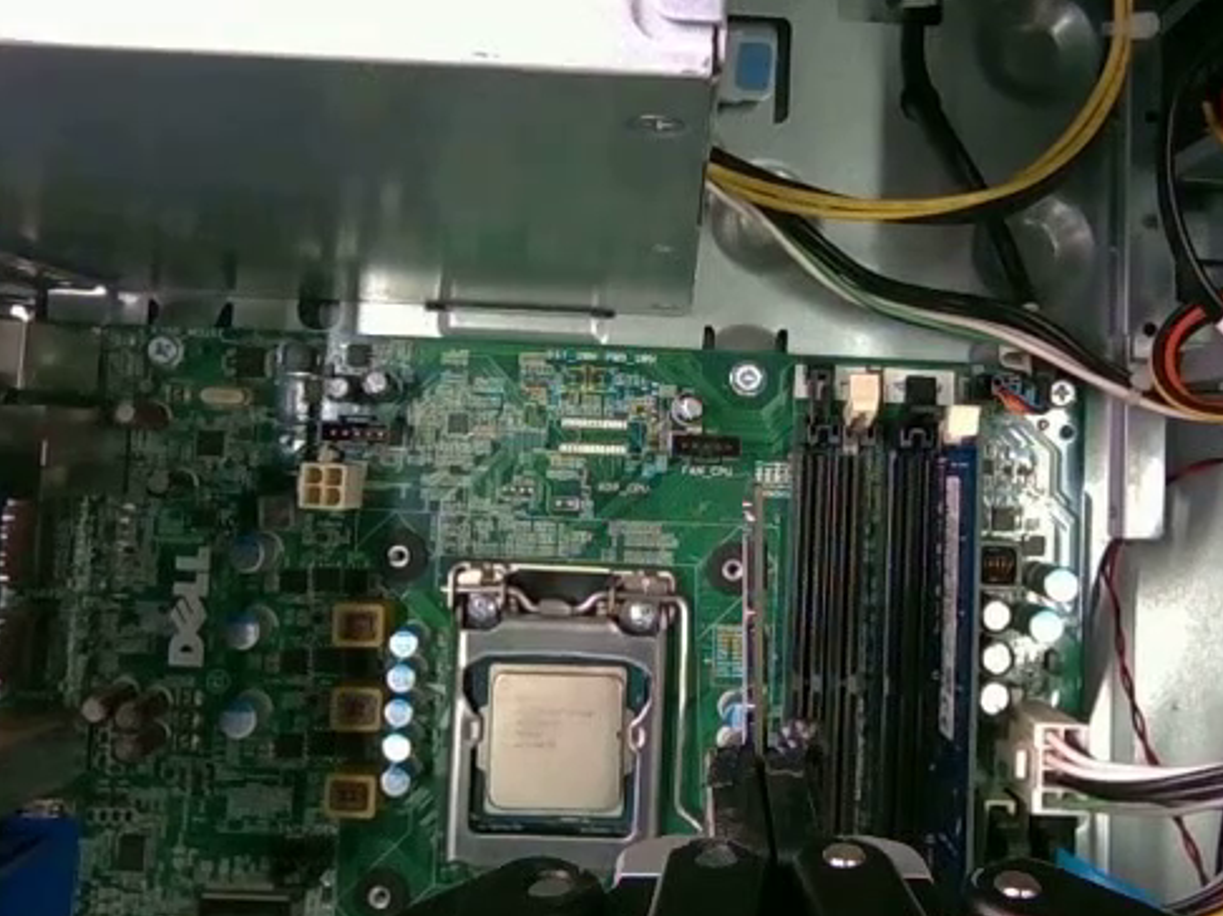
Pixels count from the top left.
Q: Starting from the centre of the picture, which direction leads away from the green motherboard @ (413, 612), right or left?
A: Right
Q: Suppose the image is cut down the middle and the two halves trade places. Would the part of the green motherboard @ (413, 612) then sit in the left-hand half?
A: No
